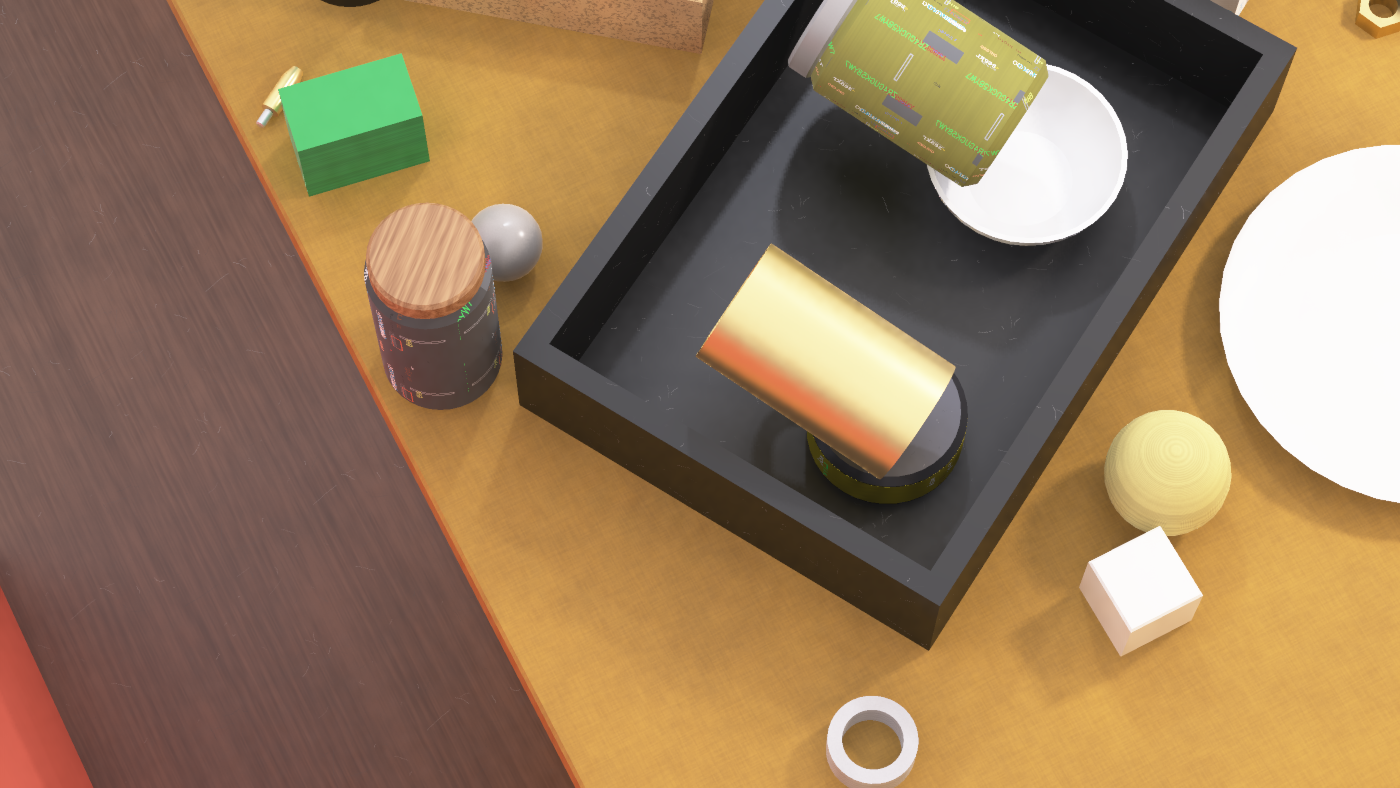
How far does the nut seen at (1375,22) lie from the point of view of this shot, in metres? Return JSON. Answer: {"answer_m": 1.81}
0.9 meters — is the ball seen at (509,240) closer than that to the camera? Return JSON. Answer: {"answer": false}
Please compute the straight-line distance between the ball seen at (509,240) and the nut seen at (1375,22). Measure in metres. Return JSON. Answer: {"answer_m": 0.51}
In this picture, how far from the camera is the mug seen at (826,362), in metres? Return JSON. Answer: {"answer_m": 1.60}
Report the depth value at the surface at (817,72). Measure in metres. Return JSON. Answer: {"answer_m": 1.70}
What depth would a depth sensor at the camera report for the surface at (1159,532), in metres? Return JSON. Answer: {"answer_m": 1.66}
